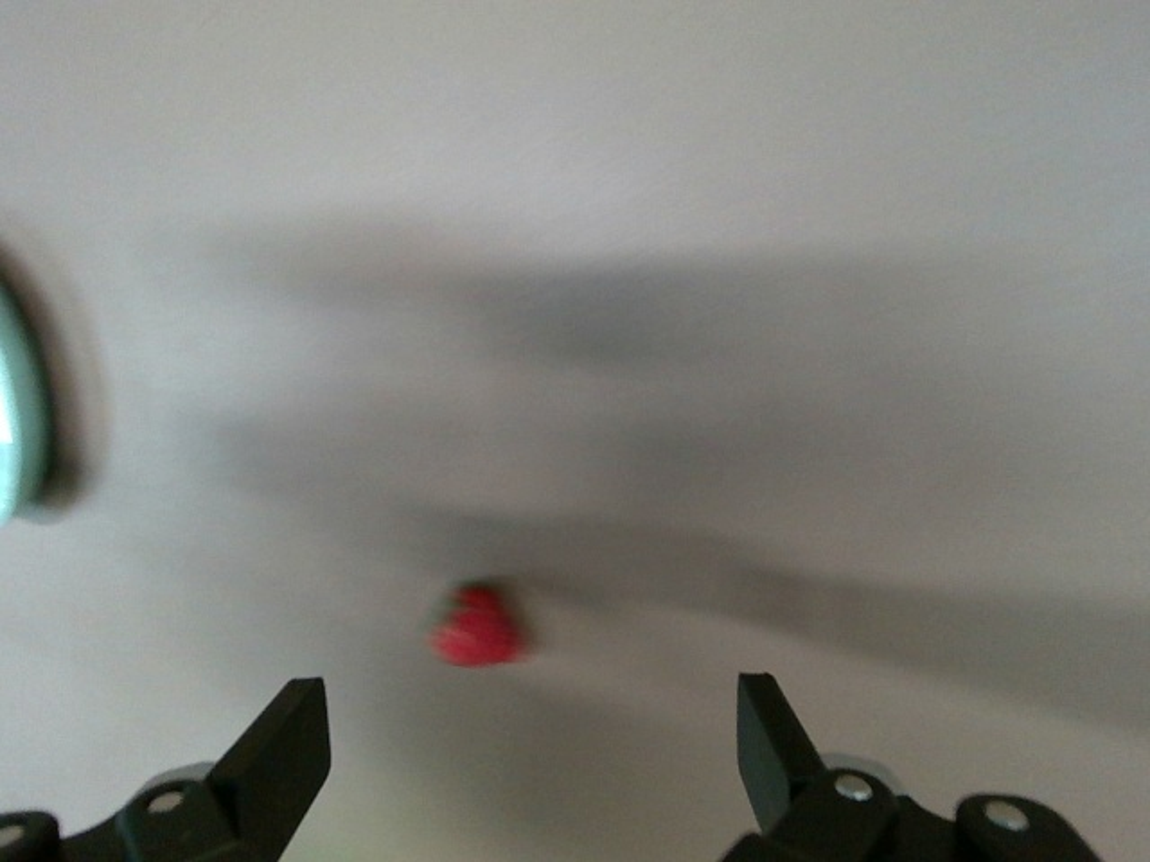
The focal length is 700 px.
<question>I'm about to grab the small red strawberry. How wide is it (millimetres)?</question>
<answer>32</answer>
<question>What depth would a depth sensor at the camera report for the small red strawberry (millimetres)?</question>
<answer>267</answer>
